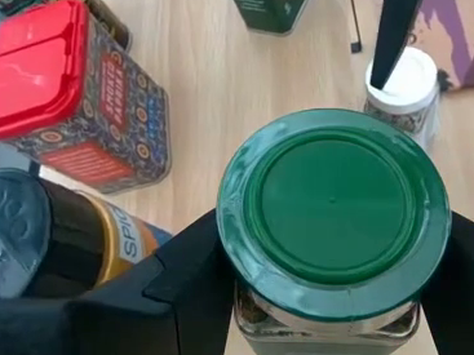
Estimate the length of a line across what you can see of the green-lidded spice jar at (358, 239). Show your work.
True size ≈ 4.1 cm
Edge pixels: (220, 239), (447, 239)
Size in the image = 447 - 220 = 227 px
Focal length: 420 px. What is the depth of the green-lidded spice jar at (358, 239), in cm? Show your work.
Depth = focal length · true size / size in the image = 420 · 4.1 / 227 = 7.6 cm
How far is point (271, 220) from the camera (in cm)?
7.6
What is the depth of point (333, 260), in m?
0.072
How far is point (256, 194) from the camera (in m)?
0.079
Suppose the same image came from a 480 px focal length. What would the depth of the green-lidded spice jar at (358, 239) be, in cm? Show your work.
Depth = focal length · true size / size in the image = 480 · 4.1 / 227 = 8.7 cm
